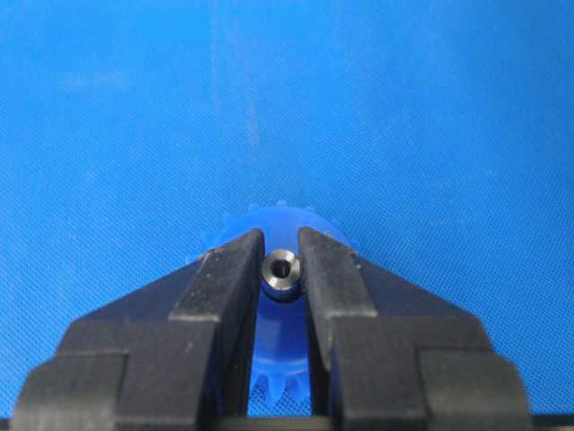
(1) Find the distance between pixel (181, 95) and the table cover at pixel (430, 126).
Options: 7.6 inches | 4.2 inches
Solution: 4.2 inches
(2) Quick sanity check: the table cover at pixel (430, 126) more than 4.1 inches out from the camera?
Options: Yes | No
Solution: Yes
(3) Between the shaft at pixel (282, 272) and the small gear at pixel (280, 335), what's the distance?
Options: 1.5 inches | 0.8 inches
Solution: 0.8 inches
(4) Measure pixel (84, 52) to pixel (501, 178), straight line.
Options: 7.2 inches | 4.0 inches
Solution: 7.2 inches
